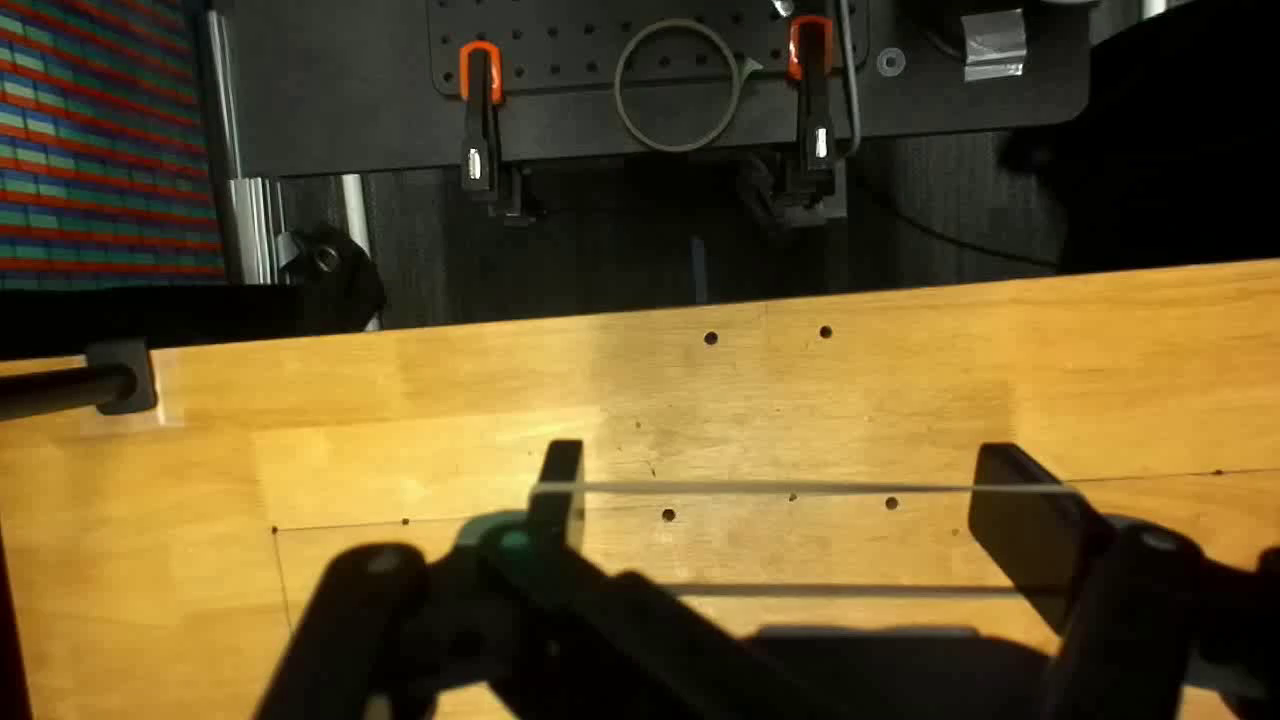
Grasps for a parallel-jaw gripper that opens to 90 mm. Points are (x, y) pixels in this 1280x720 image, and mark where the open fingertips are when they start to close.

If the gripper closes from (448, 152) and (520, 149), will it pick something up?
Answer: Yes

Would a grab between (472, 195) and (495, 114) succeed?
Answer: No

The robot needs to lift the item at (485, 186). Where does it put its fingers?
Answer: [[458, 120], [513, 119]]

